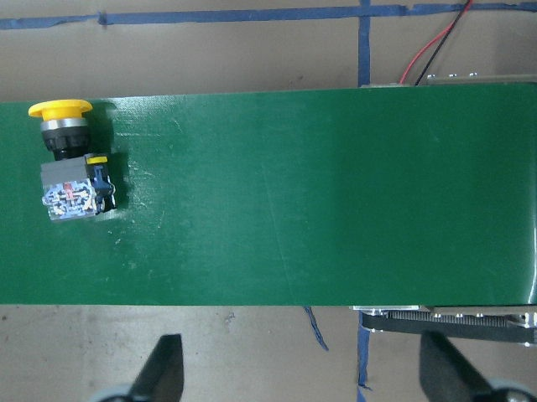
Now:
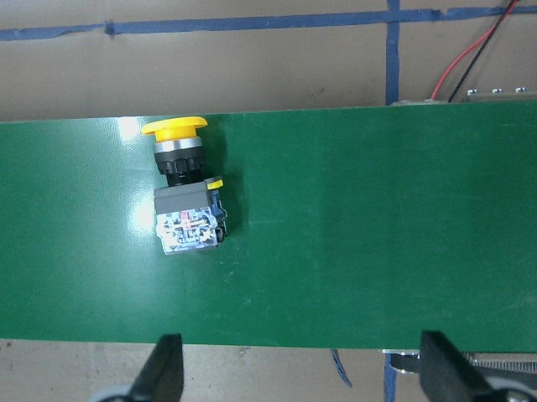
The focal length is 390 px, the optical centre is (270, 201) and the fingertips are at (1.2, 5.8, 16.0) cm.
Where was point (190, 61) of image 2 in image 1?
[178, 50]
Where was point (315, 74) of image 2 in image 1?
[293, 62]
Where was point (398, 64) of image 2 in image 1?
[369, 53]
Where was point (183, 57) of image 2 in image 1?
[171, 46]
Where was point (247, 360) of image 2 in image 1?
[231, 328]
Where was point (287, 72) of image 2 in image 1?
[268, 60]
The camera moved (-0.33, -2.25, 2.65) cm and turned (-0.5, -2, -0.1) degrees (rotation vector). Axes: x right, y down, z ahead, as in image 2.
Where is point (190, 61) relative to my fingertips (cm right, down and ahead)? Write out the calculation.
In image 1: (178, 50)
Lens distortion: small
Without the rotation = (178, 50) rotated by (0.5, 2, 0.1) degrees = (192, 47)
Shift in y = 47 − 61 = -14 px
Pixels from centre = 47 − 201 = -154 px
Depth = (focal length × move down − pixels from centre × move ahead) / shift = (390 × (-2.25) − (-154) × 2.65) / (-14) = (-877.5 − (-408.1)) / (-14) = -469.4 / (-14) = 33.5 cm
Right of the camera = (x − centre x) × depth / focal length = (190 − 270) × 33.5 / 390 = -6.9 cm
Down from the camera = (y − centre y) × depth / focal length = (61 − 201) × 33.5 / 390 = -12.0 cm
Offset = (right, down, depth) − fingertips = (-6.9, -12.0, 33.5) − (1.2, 5.8, 16.0) = (-8.1, -17.8, 17.5) cm
Between the fingers? no
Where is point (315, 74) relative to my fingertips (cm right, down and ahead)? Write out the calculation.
In image 1: (293, 62)
Lens distortion: small
Without the rotation = (293, 62) rotated by (0.5, 2, 0.1) degrees = (307, 58)
Shift in y = 58 − 74 = -16 px
Pixels from centre = 58 − 201 = -143 px
Depth = (focal length × move down − pixels from centre × move ahead) / shift = (390 × (-2.25) − (-143) × 2.65) / (-16) = (-877.5 − (-378.95)) / (-16) = -498.55 / (-16) = 31.2 cm
Right of the camera = (x − centre x) × depth / focal length = (315 − 270) × 31.2 / 390 = 3.6 cm
Down from the camera = (y − centre y) × depth / focal length = (74 − 201) × 31.2 / 390 = -10.2 cm
Offset = (right, down, depth) − fingertips = (3.6, -10.2, 31.2) − (1.2, 5.8, 16.0) = (2.4, -16.0, 15.2) cm
Between the fingers? no
